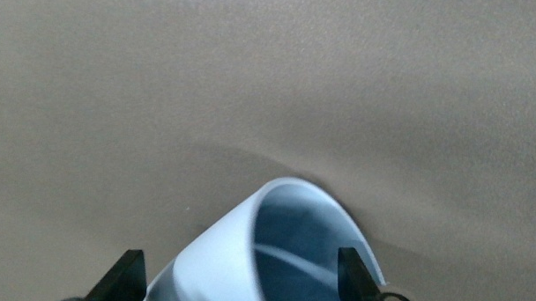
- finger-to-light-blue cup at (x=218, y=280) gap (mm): 50
